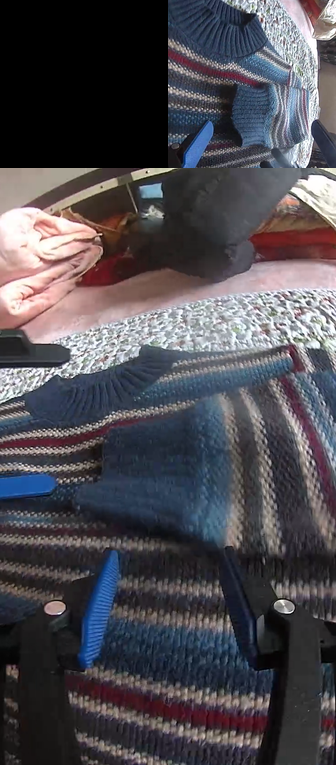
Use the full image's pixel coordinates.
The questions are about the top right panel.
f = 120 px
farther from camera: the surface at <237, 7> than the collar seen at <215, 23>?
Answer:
yes
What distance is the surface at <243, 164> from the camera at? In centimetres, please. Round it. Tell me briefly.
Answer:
The surface at <243, 164> is at a depth of 16 centimetres.
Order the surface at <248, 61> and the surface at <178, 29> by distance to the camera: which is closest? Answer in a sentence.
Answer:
For the surface at <248, 61> versus the surface at <178, 29>, closer to the camera is the surface at <178, 29>.
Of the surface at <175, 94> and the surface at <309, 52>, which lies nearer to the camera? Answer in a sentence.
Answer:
Of the surface at <175, 94> and the surface at <309, 52>, the shallower in depth is the surface at <175, 94>.
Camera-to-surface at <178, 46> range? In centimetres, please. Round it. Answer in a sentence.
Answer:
The range from the camera to the surface at <178, 46> is 10 centimetres.
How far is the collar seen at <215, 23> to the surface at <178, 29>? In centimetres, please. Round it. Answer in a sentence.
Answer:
distance from the collar seen at <215, 23> to the surface at <178, 29> is roughly 5 centimetres
